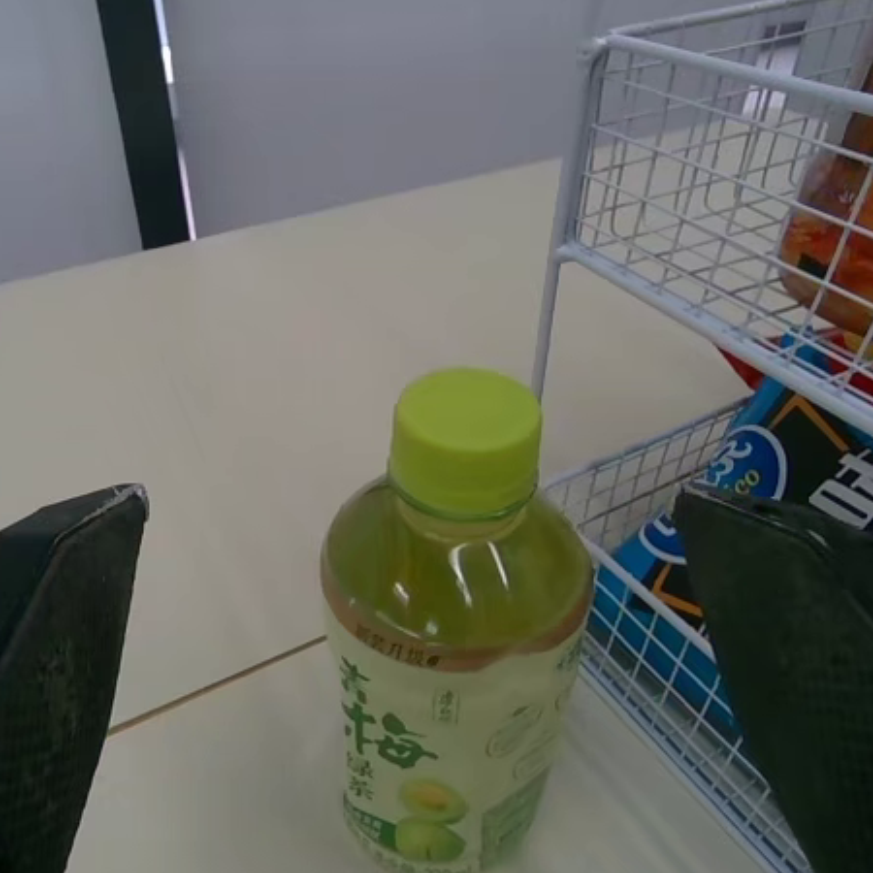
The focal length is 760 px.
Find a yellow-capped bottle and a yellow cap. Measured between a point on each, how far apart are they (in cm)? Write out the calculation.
Yellow-capped bottle: at (456, 579), depth: about 15.8 cm
Yellow cap: at (466, 443), depth: about 14.3 cm
Offset across the image: about 2.8 cm
Depth offset = 15.8 - 14.3 = 1.5 cm
Distance = sqrt(offset across the image^2 + depth offset^2) = sqrt(2.8^2 + 1.5^2) = 3.2 cm
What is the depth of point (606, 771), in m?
0.25
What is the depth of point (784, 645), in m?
0.08
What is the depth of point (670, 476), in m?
0.31
